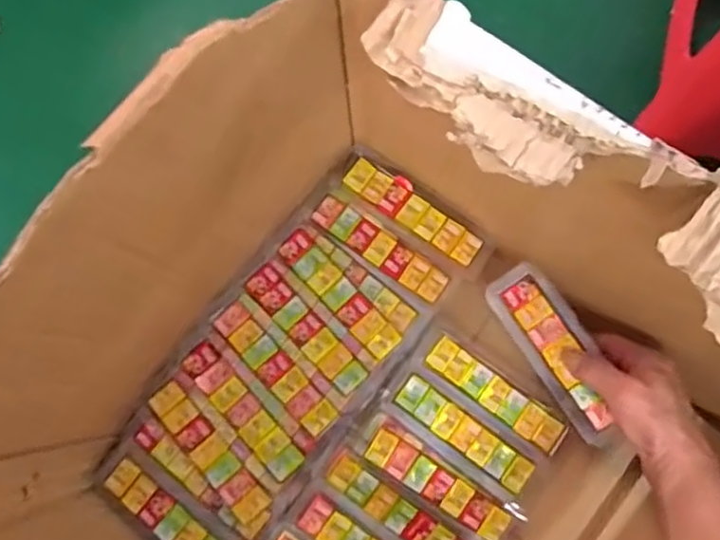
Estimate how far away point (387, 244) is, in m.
0.530
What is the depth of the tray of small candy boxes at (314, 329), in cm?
53.0
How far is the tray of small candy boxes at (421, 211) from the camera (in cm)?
54.1
